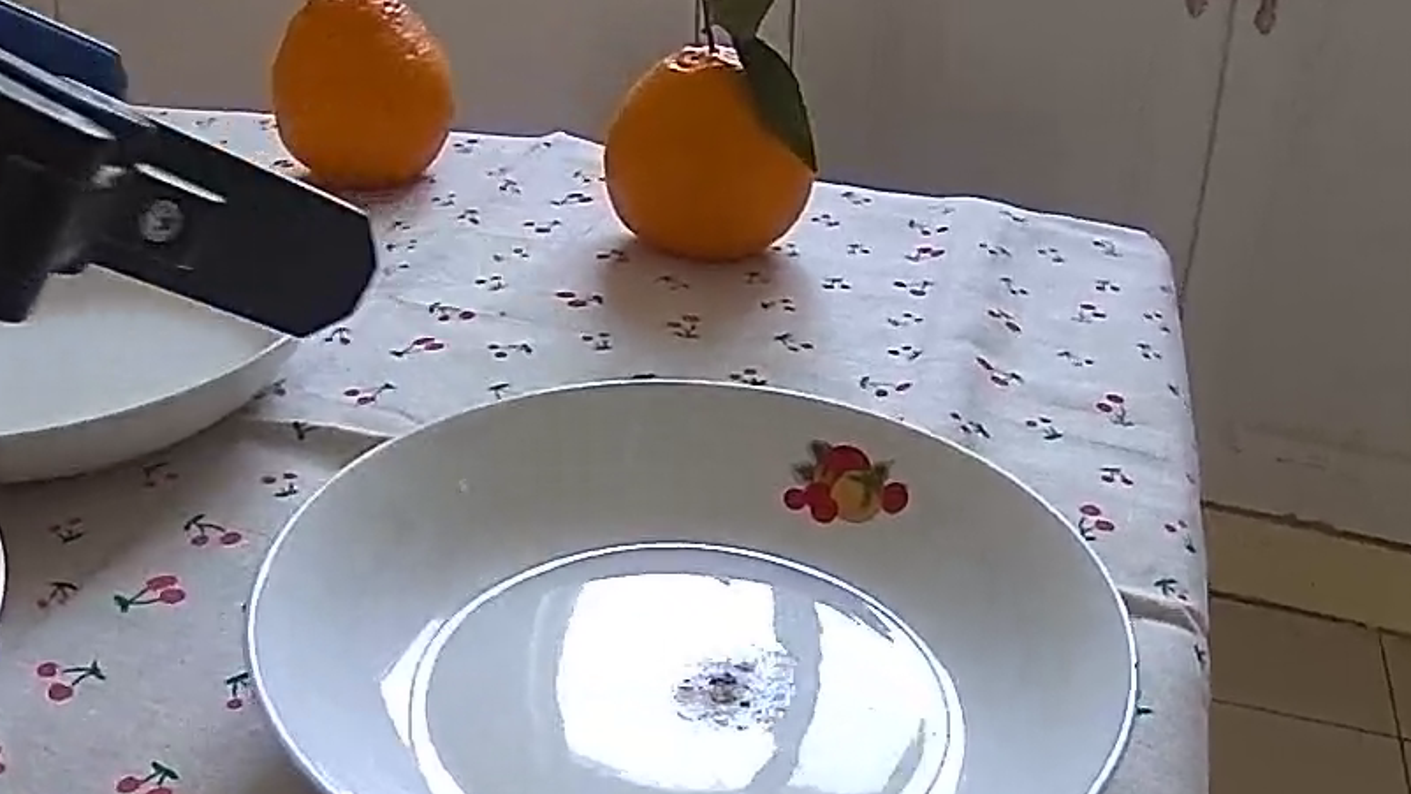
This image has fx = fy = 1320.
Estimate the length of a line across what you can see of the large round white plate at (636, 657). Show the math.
Real size: about 17.3 cm
Opposite edges: (251, 646), (1134, 678)
Size in the image = sqrt((1134 - 251)^2 + (678 - 646)^2) = 884 px
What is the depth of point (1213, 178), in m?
1.008
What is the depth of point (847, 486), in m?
0.326
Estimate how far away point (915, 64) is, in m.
1.057
